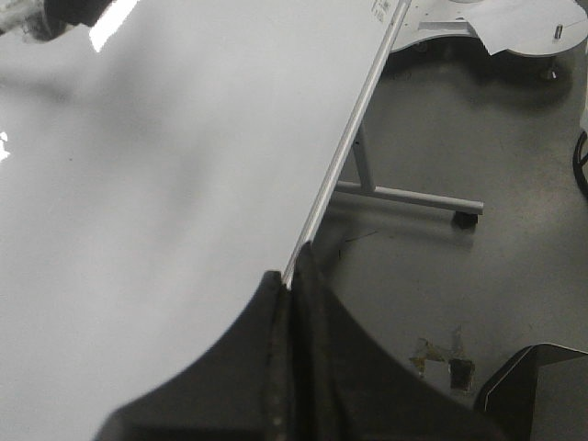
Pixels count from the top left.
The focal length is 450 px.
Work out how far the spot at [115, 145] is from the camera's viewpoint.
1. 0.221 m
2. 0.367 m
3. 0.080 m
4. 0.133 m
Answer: 2. 0.367 m
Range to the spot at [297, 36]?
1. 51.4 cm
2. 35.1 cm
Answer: 1. 51.4 cm
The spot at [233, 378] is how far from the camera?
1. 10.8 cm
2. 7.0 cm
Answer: 2. 7.0 cm
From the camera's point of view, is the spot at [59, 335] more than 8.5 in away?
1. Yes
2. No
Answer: 1. Yes
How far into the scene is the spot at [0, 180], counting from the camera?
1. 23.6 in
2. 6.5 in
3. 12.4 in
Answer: 3. 12.4 in
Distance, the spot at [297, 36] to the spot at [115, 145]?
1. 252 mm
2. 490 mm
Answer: 1. 252 mm
